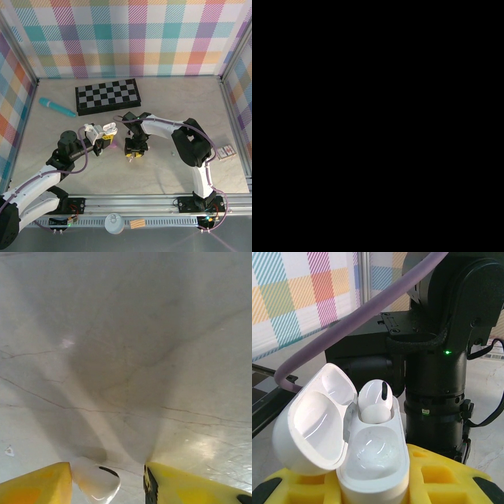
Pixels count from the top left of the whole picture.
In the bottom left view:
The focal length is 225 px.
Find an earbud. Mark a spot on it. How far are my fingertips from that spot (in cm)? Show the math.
Where the fingertips would meet: at (107, 474), depth ≈ 9.3 cm
Earbud: at (96, 484), depth ≈ 9.0 cm
Forward = object depth - fingertip depth = 9.0 - 9.3 = -0.3 cm
Right of the fingertips ≈ -0.4 cm
Down from the fingertips ≈ 0.3 cm
Total distance = √(forward² + right² + down²) = √((-0.3)² + (-0.4)² + 0.3²) = 0.6 cm
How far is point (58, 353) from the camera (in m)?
0.07
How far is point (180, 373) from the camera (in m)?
0.06
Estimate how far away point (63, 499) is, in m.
0.08
